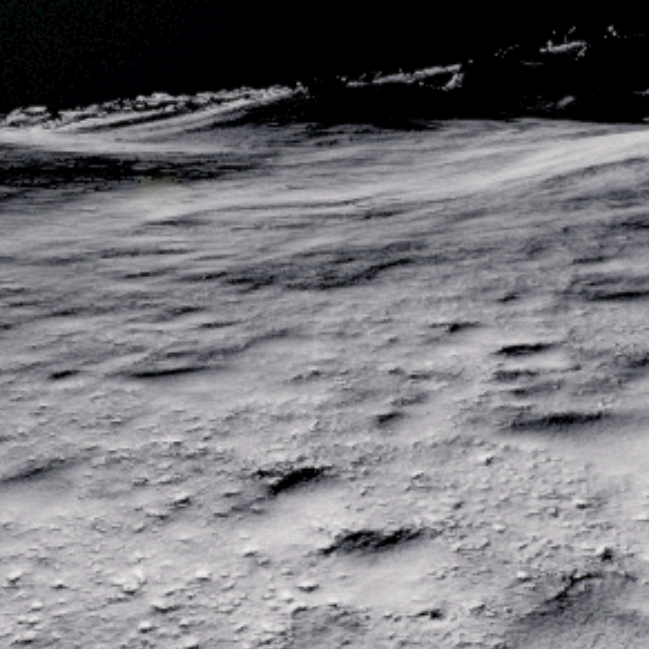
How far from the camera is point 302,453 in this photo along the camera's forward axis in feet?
19.3

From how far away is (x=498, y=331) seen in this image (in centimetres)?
870

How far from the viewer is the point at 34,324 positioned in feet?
34.5

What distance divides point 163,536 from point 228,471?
0.99 metres

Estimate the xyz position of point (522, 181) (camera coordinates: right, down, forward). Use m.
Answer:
(4.98, -3.69, 19.61)

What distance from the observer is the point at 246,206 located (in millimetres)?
20174

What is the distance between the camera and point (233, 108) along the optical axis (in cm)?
4809

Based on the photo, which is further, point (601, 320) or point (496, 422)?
point (601, 320)

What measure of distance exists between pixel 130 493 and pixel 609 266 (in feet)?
27.3

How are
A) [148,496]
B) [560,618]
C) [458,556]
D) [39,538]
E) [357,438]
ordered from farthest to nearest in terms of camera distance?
1. [357,438]
2. [148,496]
3. [39,538]
4. [458,556]
5. [560,618]

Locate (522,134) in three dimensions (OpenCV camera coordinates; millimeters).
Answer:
(8322, -8210, 32800)

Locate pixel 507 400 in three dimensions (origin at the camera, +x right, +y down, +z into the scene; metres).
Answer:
(1.59, 0.69, 6.73)

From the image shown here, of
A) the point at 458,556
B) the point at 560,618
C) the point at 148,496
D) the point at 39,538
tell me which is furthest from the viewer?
the point at 148,496

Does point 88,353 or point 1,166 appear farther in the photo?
point 1,166

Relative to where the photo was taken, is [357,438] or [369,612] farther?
[357,438]

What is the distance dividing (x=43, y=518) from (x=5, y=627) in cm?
127

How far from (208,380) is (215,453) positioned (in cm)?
189

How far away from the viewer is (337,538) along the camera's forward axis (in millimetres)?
4613

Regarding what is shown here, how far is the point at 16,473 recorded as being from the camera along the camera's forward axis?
5745 millimetres

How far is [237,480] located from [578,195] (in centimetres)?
1341

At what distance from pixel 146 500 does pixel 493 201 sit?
1394 cm

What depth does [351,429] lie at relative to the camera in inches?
248

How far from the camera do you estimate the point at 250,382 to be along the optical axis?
7587 mm
